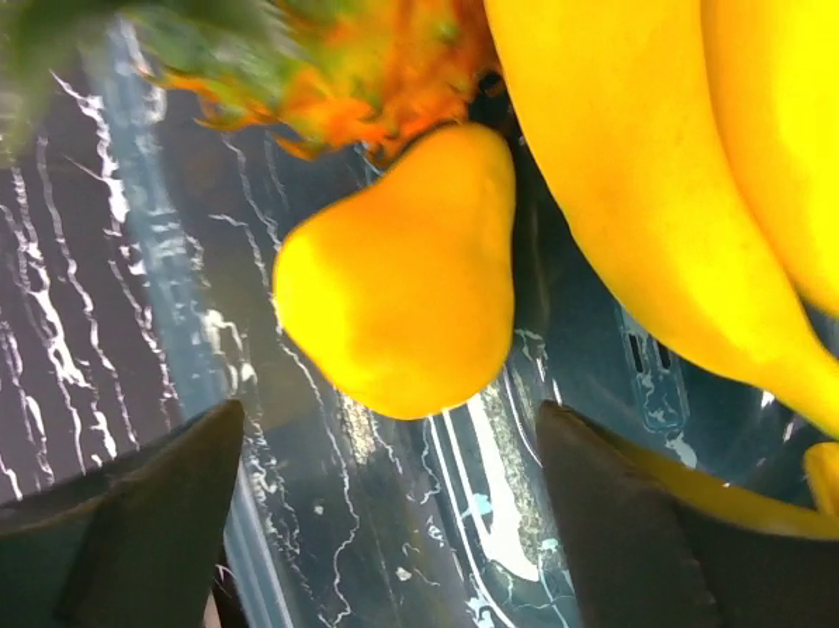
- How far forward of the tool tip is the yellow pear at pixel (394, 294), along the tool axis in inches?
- 0.8 inches.
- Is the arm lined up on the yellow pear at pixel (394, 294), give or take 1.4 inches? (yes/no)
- Yes.
